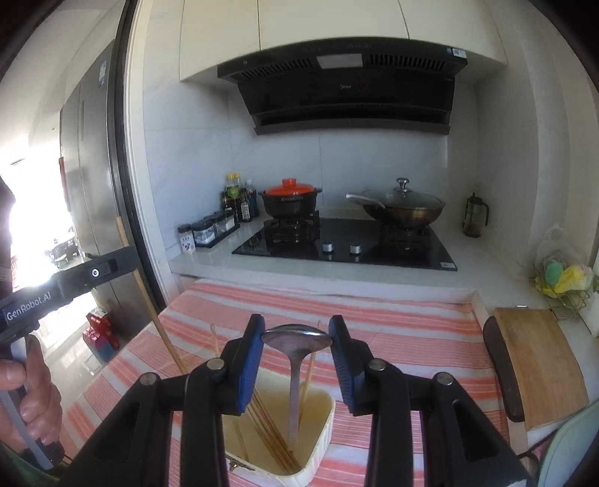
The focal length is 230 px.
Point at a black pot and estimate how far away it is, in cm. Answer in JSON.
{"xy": [290, 206], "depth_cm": 82.3}
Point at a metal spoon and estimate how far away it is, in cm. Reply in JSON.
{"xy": [296, 340], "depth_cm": 10.9}
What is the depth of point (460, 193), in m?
0.86
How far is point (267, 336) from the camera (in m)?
0.11
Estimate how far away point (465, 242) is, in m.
0.74
